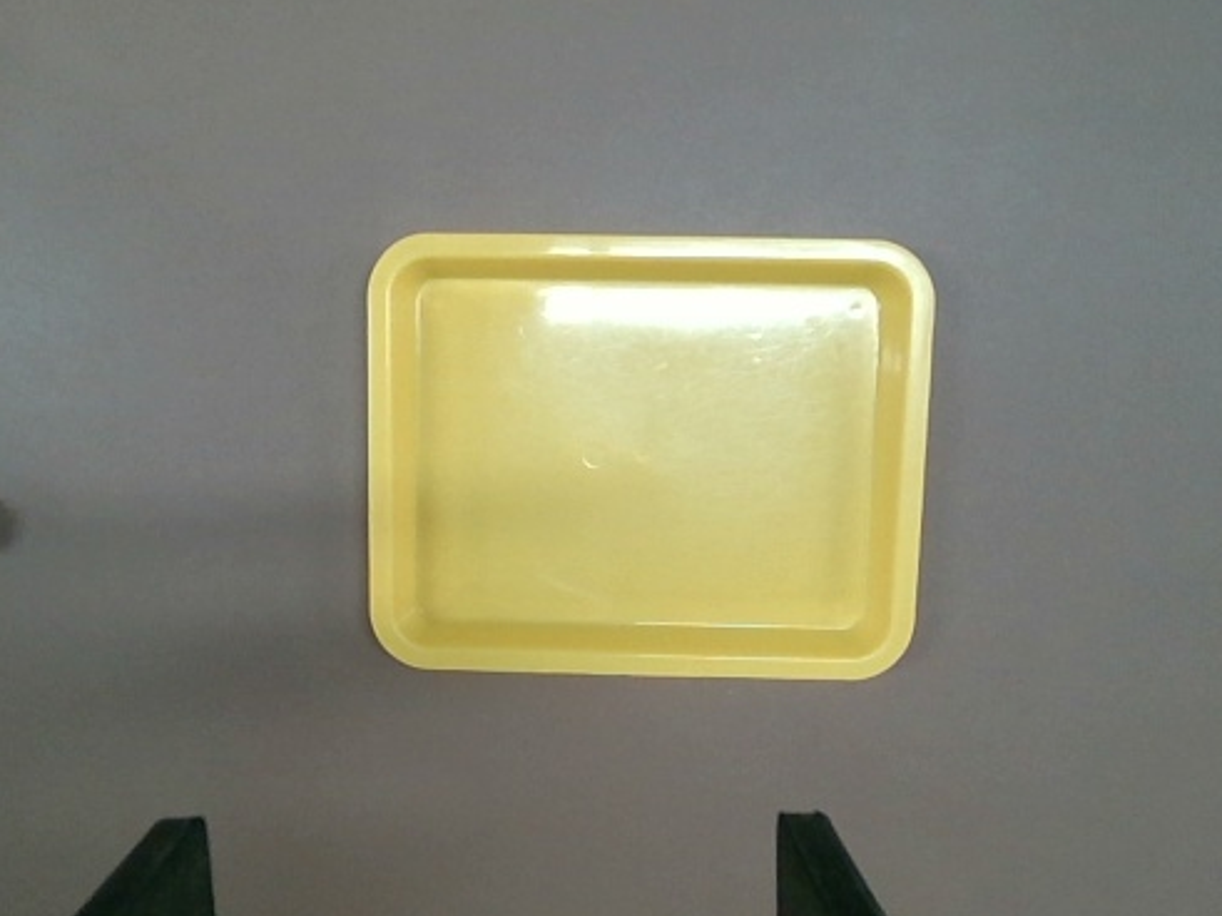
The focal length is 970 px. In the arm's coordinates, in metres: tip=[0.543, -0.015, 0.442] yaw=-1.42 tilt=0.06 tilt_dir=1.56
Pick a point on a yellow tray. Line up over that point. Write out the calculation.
Yellow tray: at (648, 441)
Spot straight below the gripper: (574, 501)
Error right in the image ~ 0.046 m
Error up in the image ~ 0.037 m
Image right, in the arm's axes = (cos(yaw), sin(yaw)) = (cos(-1.42), sin(-1.42)) = (0.150, -0.989)
Image up, in the arm's axes = (-sin(yaw), cos(yaw)) = (0.989, 0.150)
Move = error right * image right + error up * image up = 0.046 * (0.150, -0.989) + 0.037 * (0.989, 0.150) = (0.043, -0.040) m
New position = tip + move = (0.543, -0.015) + (0.043, -0.040) = (0.586, -0.055) m
Length of the move = sqrt(0.043**2 + (-0.040)**2) = 0.059 m
Lined up before the move (within 0.02 m)? 0.059 >= 0.02, so no
